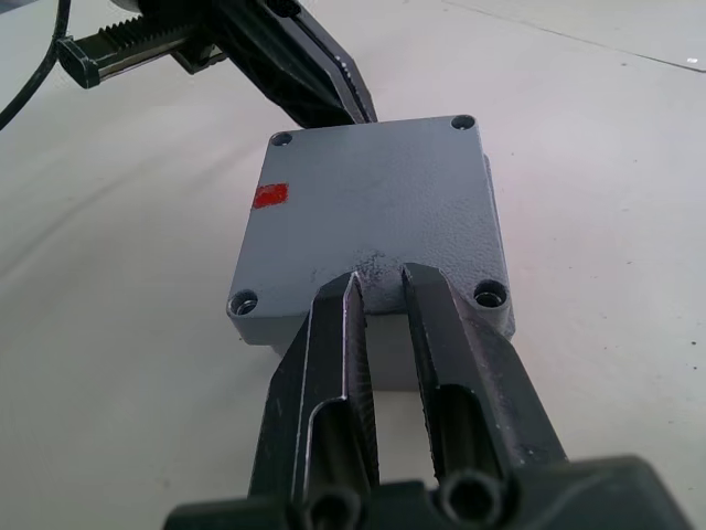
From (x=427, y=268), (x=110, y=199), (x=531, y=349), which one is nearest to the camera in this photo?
(x=427, y=268)

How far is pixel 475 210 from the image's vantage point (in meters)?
0.113

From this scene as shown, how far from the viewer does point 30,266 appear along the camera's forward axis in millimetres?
201

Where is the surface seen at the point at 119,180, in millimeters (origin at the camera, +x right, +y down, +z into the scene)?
(-127, -44, 234)

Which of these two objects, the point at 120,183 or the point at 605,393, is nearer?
the point at 605,393

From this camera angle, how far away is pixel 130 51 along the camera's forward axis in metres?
0.138

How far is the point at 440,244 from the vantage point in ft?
0.358

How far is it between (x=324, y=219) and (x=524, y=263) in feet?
0.286

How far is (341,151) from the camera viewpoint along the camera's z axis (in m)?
0.138

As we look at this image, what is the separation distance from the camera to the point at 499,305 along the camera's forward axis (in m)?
0.101

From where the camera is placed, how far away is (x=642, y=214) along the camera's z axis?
178 millimetres

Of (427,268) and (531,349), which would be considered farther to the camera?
(531,349)

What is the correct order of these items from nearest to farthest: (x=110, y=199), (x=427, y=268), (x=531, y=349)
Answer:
1. (x=427, y=268)
2. (x=531, y=349)
3. (x=110, y=199)

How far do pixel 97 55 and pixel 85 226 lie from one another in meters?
0.109

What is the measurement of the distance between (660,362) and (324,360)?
0.414 feet

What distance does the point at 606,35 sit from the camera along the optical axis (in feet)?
0.901

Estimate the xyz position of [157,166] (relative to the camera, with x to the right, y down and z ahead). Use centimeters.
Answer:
(-10.9, -5.3, 23.9)

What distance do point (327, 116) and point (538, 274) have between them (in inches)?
3.84

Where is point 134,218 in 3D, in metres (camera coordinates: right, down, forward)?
(-0.110, -0.022, 0.215)

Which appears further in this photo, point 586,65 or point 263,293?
point 586,65

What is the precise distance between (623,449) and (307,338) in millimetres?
105

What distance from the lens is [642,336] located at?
0.476ft

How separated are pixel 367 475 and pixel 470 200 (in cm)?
7.5
